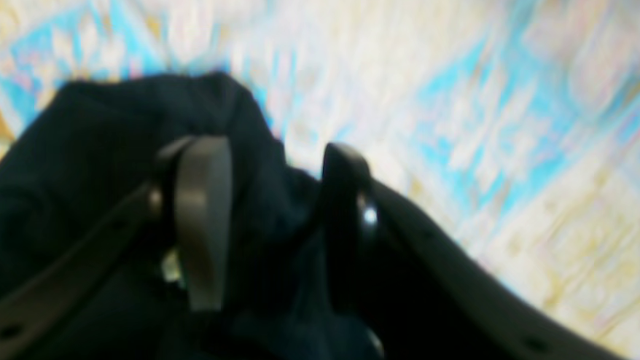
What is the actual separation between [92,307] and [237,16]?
0.21m

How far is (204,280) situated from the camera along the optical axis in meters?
0.09

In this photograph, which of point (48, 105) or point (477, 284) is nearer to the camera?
point (477, 284)

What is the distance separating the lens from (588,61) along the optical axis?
250 mm

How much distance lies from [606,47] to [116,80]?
0.28 m

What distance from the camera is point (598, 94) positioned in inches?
9.70

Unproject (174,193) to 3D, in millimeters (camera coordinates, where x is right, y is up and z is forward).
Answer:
(-33, -3, 88)

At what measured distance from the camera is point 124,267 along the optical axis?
70 mm

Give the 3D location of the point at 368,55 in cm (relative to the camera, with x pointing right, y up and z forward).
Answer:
(2.6, 7.1, 23.5)

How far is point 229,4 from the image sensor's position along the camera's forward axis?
0.761ft

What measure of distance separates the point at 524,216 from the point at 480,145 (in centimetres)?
4.3

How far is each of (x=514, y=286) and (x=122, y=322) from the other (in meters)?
0.20

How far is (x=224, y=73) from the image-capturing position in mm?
221

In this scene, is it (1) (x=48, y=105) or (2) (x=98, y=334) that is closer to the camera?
(2) (x=98, y=334)

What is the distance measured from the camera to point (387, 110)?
0.751 ft

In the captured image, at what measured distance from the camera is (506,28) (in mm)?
248

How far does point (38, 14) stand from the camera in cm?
21.7

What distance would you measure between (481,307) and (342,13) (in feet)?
0.69

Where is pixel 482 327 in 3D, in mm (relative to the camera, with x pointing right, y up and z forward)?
(23, -21, 60)

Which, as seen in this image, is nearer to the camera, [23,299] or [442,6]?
[23,299]
